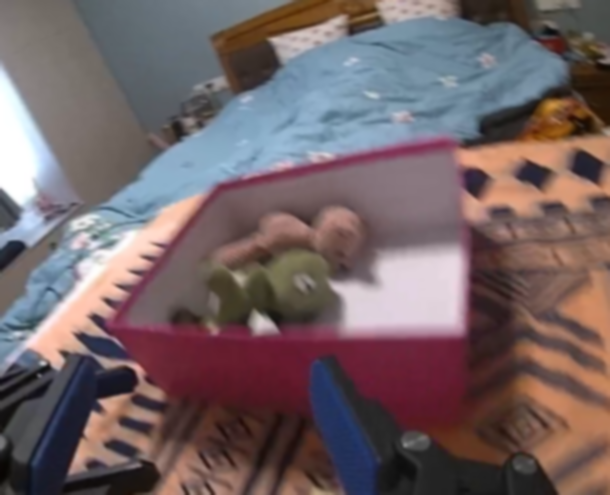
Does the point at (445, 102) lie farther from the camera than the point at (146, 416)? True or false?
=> true
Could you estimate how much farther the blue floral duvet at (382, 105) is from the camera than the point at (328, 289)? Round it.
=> roughly 35 inches
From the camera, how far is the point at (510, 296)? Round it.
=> roughly 13 inches
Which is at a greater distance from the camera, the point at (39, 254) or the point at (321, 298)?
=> the point at (39, 254)
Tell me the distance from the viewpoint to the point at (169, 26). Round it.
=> roughly 89 inches
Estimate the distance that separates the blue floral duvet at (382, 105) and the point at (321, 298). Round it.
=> roughly 41 inches
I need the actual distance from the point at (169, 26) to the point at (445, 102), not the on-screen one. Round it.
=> roughly 77 inches
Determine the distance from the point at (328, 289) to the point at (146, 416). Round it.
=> roughly 9 inches
